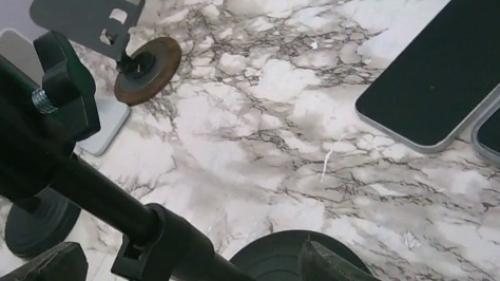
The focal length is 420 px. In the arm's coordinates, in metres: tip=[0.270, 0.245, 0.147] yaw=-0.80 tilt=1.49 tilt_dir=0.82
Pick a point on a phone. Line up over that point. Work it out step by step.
Phone: at (466, 61)
Spot straight below the gripper: (189, 253)
Offset right in the picture ~ 0.131 m
Offset up in the picture ~ 0.149 m
Picture right, in the arm's axes = (cos(yaw), sin(yaw)) = (cos(-0.80), sin(-0.80)) = (0.697, -0.717)
Picture up, in the arm's axes = (-sin(yaw), cos(yaw)) = (0.717, 0.697)
Move = offset right * picture right + offset up * picture up = 0.131 * (0.697, -0.717) + 0.149 * (0.717, 0.697) = (0.198, 0.010) m
New position = tip + move = (0.270, 0.245) + (0.198, 0.010) = (0.468, 0.255) m
Length of the move = sqrt(0.198**2 + 0.010**2) = 0.198 m
Lined up to begin with (within 0.02 m)? 0.198 >= 0.02, so no
